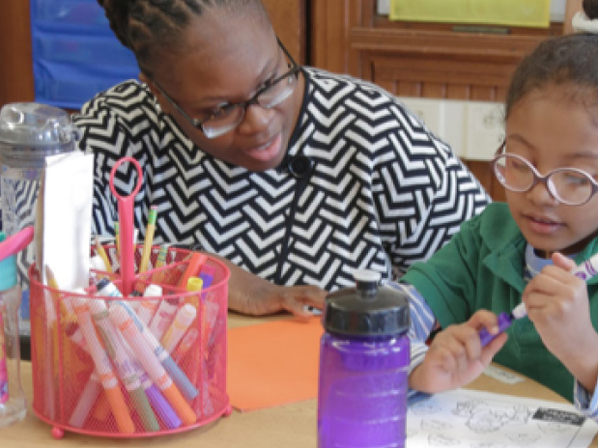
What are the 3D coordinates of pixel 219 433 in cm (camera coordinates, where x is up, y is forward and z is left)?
(-21, 108, 8)

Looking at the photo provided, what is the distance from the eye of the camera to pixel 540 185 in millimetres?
1175

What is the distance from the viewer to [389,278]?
170cm

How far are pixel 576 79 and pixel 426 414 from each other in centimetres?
41

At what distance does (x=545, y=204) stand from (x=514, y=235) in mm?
169

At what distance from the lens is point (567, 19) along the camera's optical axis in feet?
9.12

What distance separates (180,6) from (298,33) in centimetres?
154

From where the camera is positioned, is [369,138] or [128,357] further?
[369,138]

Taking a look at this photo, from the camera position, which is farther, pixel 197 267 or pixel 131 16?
pixel 131 16

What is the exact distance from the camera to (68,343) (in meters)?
1.04

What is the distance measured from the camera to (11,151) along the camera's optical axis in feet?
4.43

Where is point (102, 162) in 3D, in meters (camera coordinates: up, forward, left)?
(0.10, 1.68, 0.31)

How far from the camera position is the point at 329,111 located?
1658 mm

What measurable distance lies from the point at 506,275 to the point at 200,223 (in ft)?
1.81

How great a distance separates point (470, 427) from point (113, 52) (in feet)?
7.97

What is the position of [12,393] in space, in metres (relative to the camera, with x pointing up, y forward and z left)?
(-0.18, 1.11, 0.30)

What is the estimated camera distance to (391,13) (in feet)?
9.65

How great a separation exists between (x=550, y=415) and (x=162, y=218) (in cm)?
79

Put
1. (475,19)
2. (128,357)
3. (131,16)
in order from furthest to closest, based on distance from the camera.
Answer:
(475,19), (131,16), (128,357)

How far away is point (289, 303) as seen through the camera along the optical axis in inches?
56.6

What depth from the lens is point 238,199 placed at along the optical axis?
1.67 m

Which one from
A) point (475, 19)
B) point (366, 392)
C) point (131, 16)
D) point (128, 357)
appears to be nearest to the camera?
point (366, 392)
